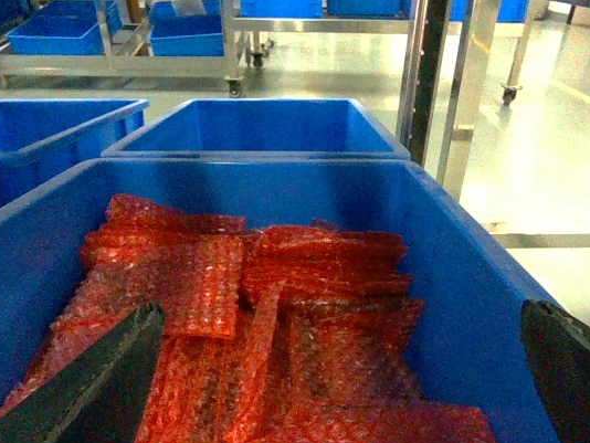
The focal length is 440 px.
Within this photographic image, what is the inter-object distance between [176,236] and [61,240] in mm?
97

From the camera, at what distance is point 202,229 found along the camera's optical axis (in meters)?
0.437

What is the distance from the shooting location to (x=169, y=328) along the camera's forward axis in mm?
317

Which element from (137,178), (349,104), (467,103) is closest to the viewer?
(137,178)

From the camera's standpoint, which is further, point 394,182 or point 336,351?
point 394,182

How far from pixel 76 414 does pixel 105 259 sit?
1.183ft

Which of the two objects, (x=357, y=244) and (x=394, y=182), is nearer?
(x=357, y=244)

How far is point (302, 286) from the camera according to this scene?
1.219 feet

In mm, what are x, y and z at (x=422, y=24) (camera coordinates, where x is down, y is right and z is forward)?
(-300, 194, 671)

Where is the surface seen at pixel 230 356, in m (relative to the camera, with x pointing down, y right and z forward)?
(0.092, -0.044, 0.303)

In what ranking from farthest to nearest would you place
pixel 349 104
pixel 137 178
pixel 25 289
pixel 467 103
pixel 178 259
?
pixel 349 104, pixel 467 103, pixel 137 178, pixel 178 259, pixel 25 289

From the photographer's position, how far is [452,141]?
0.739 meters

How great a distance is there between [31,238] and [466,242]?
1.051 ft

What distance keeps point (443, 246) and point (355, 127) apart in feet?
1.682

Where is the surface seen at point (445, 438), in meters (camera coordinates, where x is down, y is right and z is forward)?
(0.112, 0.078, 0.228)

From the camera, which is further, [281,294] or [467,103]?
[467,103]

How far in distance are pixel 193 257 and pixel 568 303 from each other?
2.963 ft

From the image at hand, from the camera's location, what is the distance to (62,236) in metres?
0.384

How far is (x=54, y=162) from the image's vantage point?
0.567 meters

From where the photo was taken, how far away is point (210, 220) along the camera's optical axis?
0.445 meters

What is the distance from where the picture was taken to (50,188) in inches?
14.87

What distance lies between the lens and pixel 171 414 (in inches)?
10.01

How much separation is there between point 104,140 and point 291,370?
0.557 m
